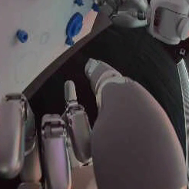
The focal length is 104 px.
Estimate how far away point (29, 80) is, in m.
0.21
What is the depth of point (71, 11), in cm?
19.9
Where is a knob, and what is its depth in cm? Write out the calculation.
Location: (74, 24)
Endpoints: (66, 43), (80, 14)
Size in the image = sqrt((80 - 66)^2 + (43 - 14)^2) = 32 px
Real size ≈ 7.6 cm
Depth = focal length * real size / size in the image = 104 * 7.6 / 32 = 24.7 cm
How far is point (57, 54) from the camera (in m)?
0.27
